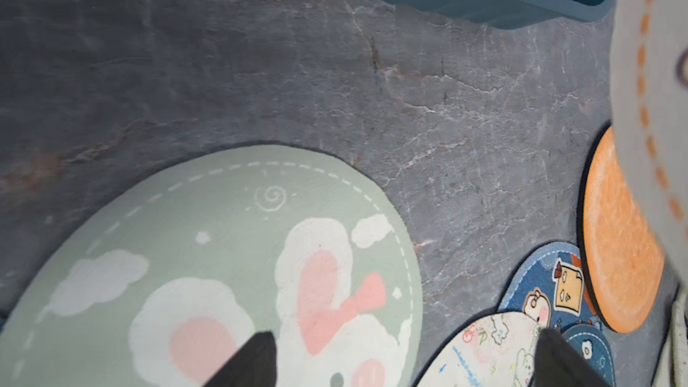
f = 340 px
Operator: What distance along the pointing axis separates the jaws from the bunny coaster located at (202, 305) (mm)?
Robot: 41 millimeters
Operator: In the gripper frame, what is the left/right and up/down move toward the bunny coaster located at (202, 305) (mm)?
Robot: Left by 83 millimeters, down by 30 millimeters
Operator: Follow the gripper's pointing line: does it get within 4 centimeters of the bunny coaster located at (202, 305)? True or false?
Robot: False
